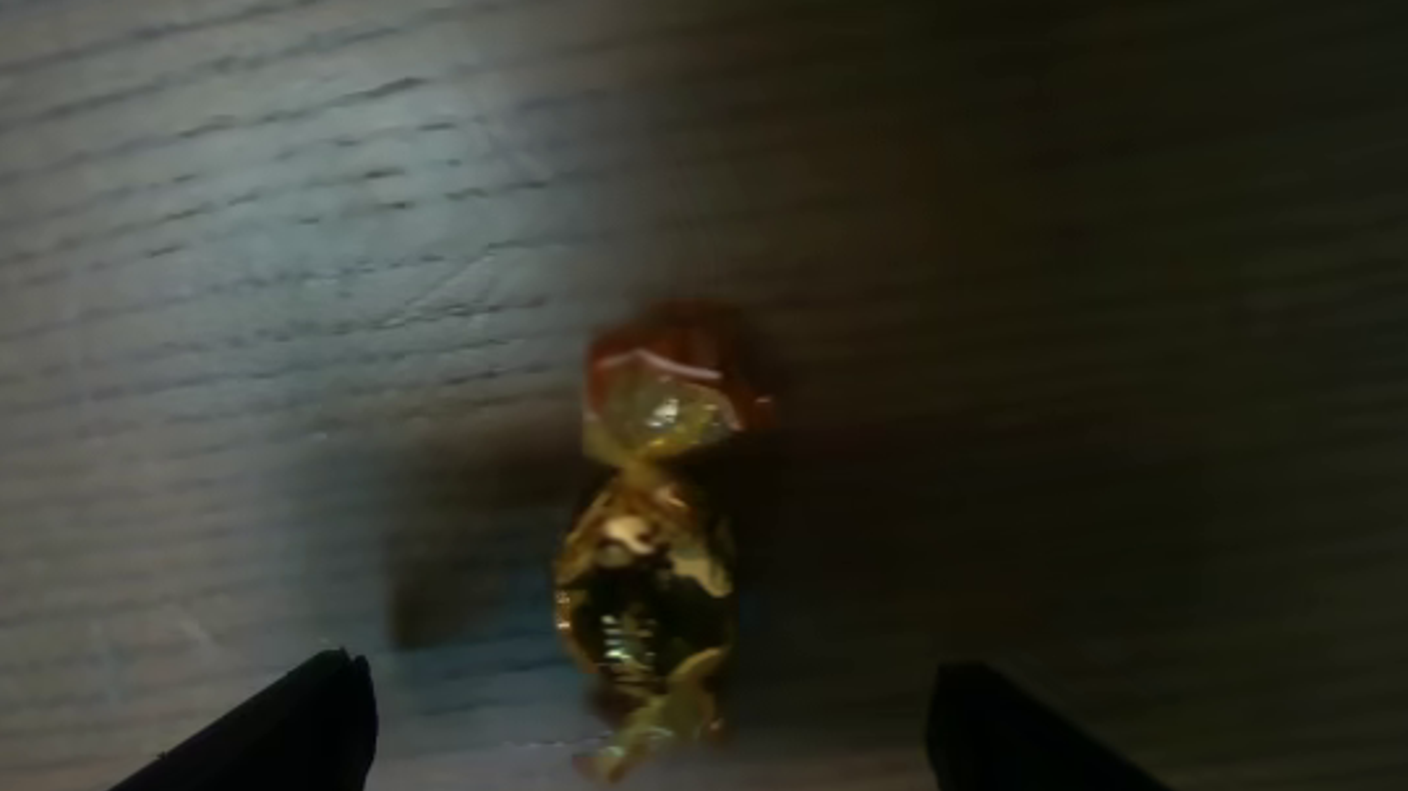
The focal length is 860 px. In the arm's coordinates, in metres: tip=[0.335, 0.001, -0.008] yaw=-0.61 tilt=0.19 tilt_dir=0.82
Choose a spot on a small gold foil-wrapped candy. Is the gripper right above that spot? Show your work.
Small gold foil-wrapped candy: at (646, 549)
Spot straight below the gripper: (664, 661)
Offset right in the image ≈ -0.002 m
Offset up in the image ≈ 0.015 m
Image right, in the arm's axes = (cos(yaw), sin(yaw)) = (cos(-0.61), sin(-0.61)) = (0.820, -0.573)
Image up, in the arm's axes = (-sin(yaw), cos(yaw)) = (0.573, 0.820)
Move = offset right × image right + offset up × image up = -0.002 × (0.820, -0.573) + 0.015 × (0.573, 0.820) = (0.007, 0.013) m
New position = tip + move = (0.335, 0.001) + (0.007, 0.013) = (0.342, 0.014) m
Length of the move = √(0.007² + 0.013²) = 0.015 m
Lined up (within 0.02 m)? 0.015 < 0.02, so yes
